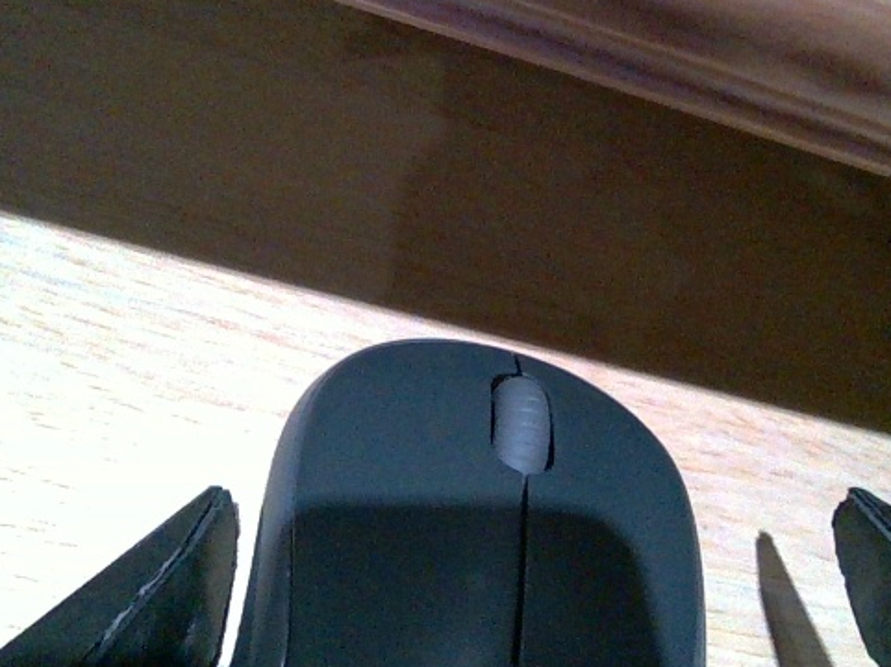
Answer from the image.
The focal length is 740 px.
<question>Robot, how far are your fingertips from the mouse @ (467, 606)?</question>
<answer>2.0 centimetres.</answer>
